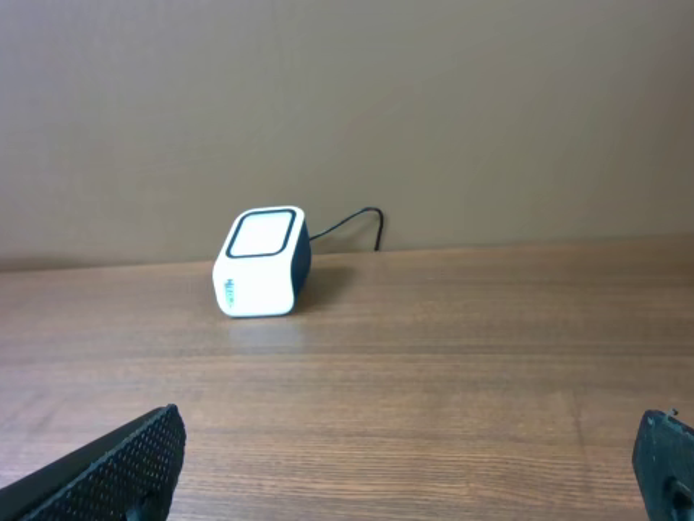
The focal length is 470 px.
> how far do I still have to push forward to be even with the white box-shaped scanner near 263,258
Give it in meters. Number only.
0.385
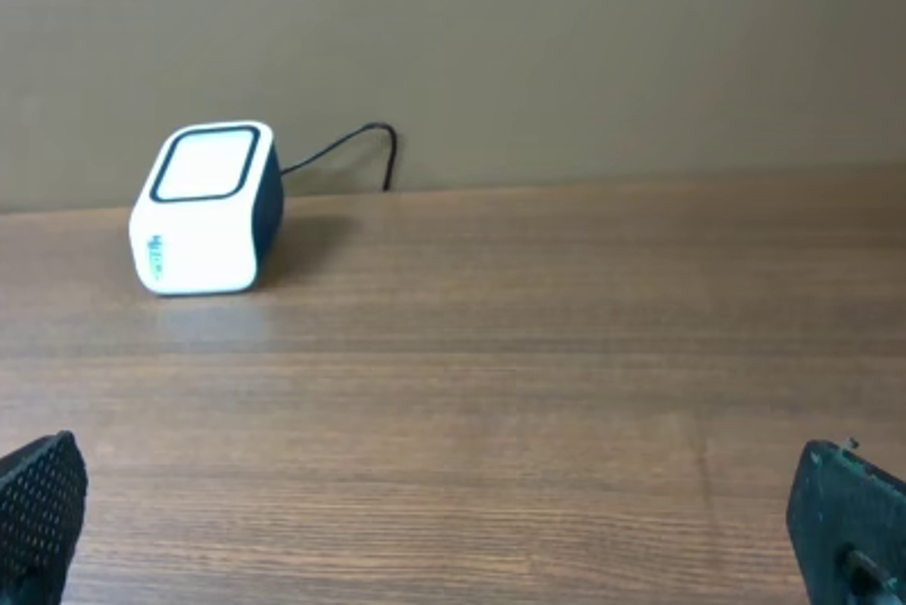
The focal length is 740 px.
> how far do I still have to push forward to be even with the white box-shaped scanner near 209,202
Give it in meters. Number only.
0.386
